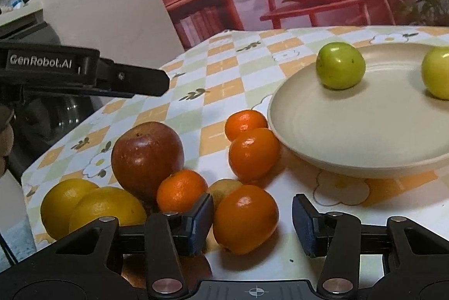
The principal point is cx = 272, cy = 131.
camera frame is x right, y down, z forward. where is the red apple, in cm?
(-7.8, 1.5, 20.6)
